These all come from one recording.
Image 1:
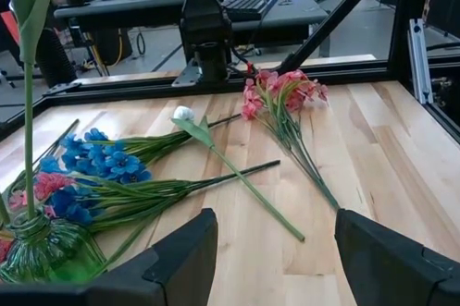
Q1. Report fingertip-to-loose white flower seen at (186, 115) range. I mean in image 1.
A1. 0.393m.

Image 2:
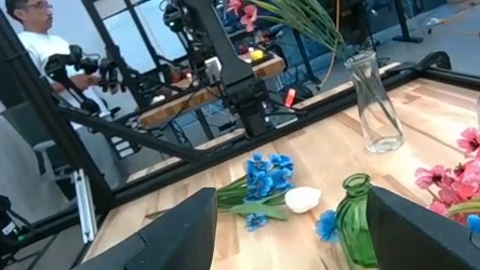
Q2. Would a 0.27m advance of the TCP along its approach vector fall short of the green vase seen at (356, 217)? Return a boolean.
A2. False

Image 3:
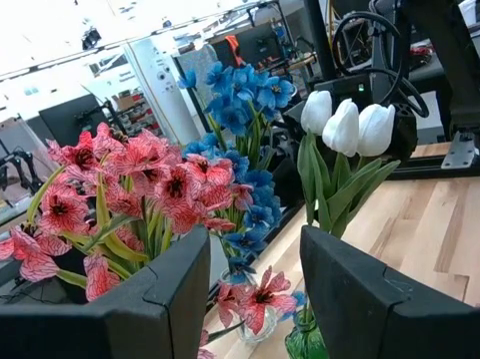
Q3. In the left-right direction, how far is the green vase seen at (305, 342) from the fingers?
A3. 0.081m right.

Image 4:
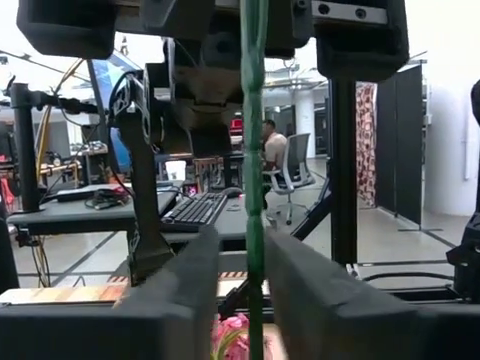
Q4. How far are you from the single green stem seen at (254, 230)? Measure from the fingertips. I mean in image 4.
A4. 0.008m.

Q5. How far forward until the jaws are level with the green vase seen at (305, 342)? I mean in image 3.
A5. 0.193m.

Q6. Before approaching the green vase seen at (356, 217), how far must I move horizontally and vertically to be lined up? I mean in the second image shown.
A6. 0.070m right, 0.118m down.

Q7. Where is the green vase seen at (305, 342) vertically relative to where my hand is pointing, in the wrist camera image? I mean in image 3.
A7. 0.248m down.

